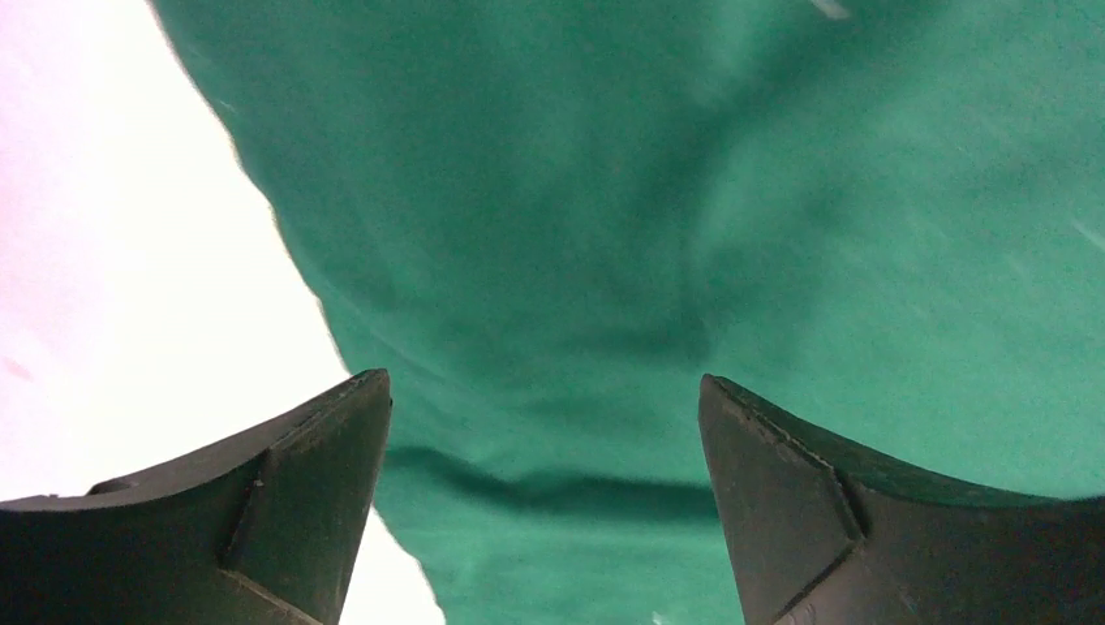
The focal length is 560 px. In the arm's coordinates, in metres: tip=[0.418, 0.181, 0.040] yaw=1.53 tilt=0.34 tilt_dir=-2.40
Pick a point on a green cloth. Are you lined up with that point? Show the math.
Green cloth: at (615, 195)
Going straight down, the gripper lands at: (563, 330)
Offset right in the image: about 0.013 m
Offset up in the image: about 0.045 m
Image right, in the arm's axes = (cos(yaw), sin(yaw)) = (cos(1.53), sin(1.53)) = (0.041, 0.999)
Image up, in the arm's axes = (-sin(yaw), cos(yaw)) = (-0.999, 0.041)
Move = offset right * image right + offset up * image up = 0.013 * (0.041, 0.999) + 0.045 * (-0.999, 0.041) = (-0.044, 0.015) m
Goal = tip + move = (0.418, 0.181) + (-0.044, 0.015) = (0.374, 0.196) m
Length of the move = sqrt((-0.044)^2 + 0.015^2) = 0.046 m
Lined up (within 0.02 m)? 0.046 >= 0.02, so no
